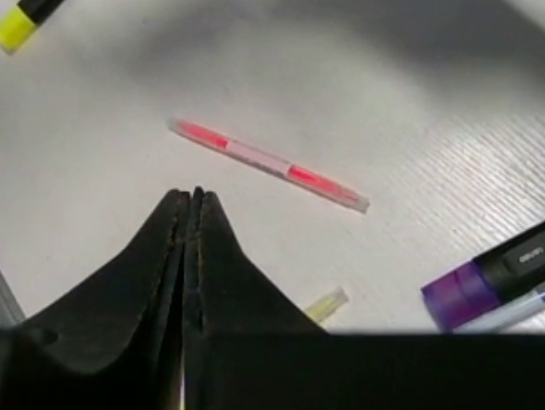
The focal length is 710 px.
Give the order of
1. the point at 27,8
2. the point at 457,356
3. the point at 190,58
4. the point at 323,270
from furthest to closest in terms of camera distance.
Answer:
the point at 27,8, the point at 190,58, the point at 323,270, the point at 457,356

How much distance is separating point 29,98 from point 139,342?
1.697 feet

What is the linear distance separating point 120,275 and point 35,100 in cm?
48.8

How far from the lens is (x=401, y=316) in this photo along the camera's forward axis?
40.4 centimetres

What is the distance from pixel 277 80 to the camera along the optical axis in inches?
18.63

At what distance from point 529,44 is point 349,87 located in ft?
0.361

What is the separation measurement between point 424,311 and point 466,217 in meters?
0.057

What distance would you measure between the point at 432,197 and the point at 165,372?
0.387 metres

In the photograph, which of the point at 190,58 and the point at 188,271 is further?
the point at 190,58

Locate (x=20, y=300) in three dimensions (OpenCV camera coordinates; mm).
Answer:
(-178, 67, 497)

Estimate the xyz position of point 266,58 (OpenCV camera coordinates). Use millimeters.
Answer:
(-4, -101, 481)

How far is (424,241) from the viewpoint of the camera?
1.346 feet

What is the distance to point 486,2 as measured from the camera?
17.22 inches

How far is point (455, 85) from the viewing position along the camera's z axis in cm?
43.0

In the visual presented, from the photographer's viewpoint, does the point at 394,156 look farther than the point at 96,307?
Yes

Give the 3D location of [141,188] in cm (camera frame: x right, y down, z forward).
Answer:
(-9.1, -1.2, 48.7)

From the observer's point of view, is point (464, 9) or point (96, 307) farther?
point (464, 9)

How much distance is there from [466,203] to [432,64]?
9.1cm

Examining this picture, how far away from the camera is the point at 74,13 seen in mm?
558

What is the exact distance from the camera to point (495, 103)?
41.8 cm

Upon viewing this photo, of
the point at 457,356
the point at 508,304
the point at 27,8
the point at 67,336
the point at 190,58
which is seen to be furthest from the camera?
the point at 27,8

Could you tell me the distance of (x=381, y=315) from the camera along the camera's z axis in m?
0.408

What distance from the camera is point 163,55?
514 millimetres
